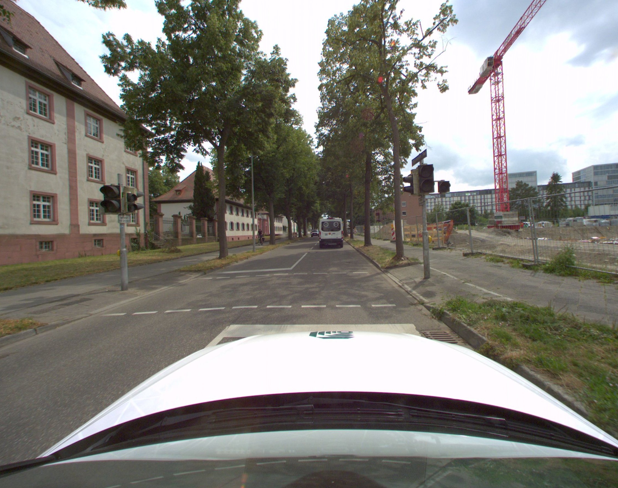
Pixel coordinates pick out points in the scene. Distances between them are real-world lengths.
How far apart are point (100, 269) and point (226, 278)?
6.41 m

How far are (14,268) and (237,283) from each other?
12.0 meters

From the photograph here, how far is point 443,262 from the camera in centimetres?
925

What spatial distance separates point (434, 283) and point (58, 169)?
2419cm

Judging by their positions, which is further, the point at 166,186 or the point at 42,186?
the point at 166,186

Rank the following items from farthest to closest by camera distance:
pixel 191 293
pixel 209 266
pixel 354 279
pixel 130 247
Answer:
pixel 130 247
pixel 209 266
pixel 354 279
pixel 191 293

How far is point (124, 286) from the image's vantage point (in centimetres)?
856

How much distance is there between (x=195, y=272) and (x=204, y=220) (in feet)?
100

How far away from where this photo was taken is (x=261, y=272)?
10.6 meters

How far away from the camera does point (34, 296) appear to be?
7.41 metres

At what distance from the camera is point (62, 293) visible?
7777mm

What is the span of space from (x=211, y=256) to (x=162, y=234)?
15046 millimetres

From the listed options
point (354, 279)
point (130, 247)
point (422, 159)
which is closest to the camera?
point (422, 159)

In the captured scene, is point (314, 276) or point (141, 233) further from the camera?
point (141, 233)

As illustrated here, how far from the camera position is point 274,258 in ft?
52.6

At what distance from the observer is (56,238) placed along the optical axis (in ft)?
61.8

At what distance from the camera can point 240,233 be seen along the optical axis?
5492 centimetres

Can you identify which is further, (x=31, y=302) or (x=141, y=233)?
(x=141, y=233)

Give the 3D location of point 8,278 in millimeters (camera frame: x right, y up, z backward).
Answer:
(-10543, -1151, -10302)

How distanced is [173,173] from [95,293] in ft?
35.7

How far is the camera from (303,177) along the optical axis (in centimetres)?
3387

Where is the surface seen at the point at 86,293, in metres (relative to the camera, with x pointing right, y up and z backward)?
(-5.90, -1.29, -7.65)

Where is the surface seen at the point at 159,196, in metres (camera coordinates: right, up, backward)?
(-30.56, 9.80, -56.84)
